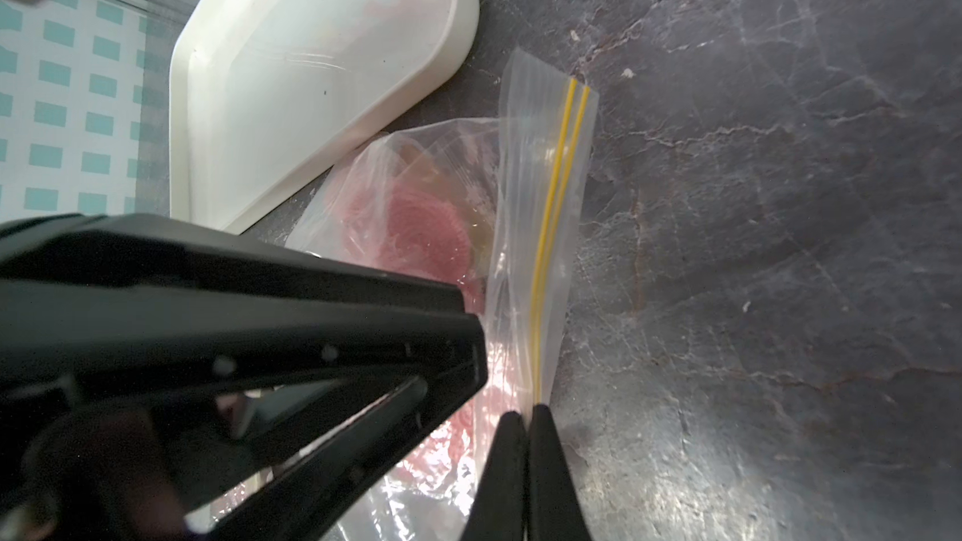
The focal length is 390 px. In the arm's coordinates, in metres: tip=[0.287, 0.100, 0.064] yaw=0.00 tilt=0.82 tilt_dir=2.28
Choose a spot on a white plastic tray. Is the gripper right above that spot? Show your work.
White plastic tray: pixel (329, 29)
Spot straight below the gripper: (610, 388)
Error right in the picture ~ -0.200 m
Error up in the picture ~ 0.197 m
Picture right, in the arm's axes = (cos(yaw), sin(yaw)) = (cos(0.00), sin(0.00)) = (1.000, 0.000)
Picture up, in the arm's axes = (-sin(yaw), cos(yaw)) = (0.000, 1.000)
Move = error right * picture right + error up * picture up = -0.200 * (1.000, 0.000) + 0.197 * (0.000, 1.000) = (-0.200, 0.197) m
New position = tip + move = (0.287, 0.100) + (-0.200, 0.197) = (0.087, 0.297) m
Length of the move = sqrt((-0.200)**2 + 0.197**2) = 0.281 m
Lined up (within 0.02 m)? 0.281 >= 0.02, so no
